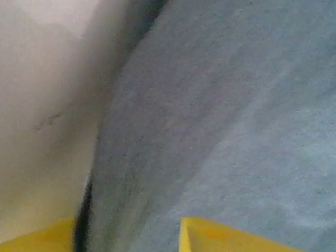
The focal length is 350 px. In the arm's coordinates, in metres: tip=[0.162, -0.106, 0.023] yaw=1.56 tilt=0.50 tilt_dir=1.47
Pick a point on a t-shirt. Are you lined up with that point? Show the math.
T-shirt: pixel (271, 88)
Going straight down, the gripper lands at: (136, 234)
Error right in the picture: about 0.042 m
Error up in the picture: about 0.033 m
Picture right, in the arm's axes = (cos(yaw), sin(yaw)) = (cos(1.56), sin(1.56)) = (0.011, 1.000)
Picture up, in the arm's axes = (-sin(yaw), cos(yaw)) = (-1.000, 0.011)
Move = error right * picture right + error up * picture up = 0.042 * (0.011, 1.000) + 0.033 * (-1.000, 0.011) = (-0.033, 0.042) m
Target = tip + move = (0.162, -0.106) + (-0.033, 0.042) = (0.129, -0.064) m
Distance to move = sqrt((-0.033)^2 + 0.042^2) = 0.053 m
Lined up (within 0.02 m)? 0.053 >= 0.02, so no
